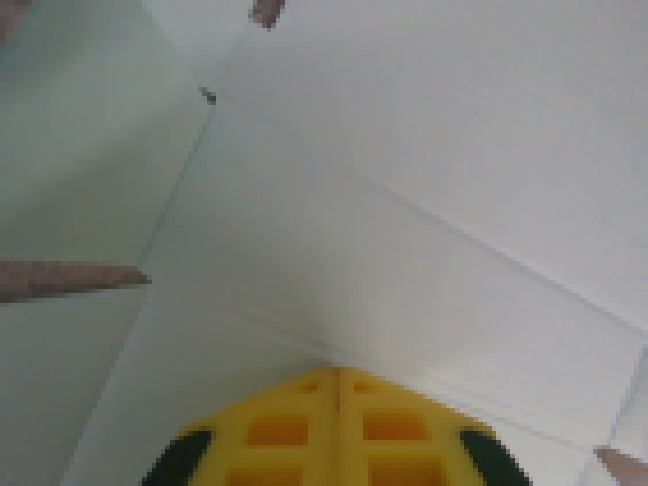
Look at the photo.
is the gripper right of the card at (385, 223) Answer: no
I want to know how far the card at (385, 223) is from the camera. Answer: 9.7 centimeters
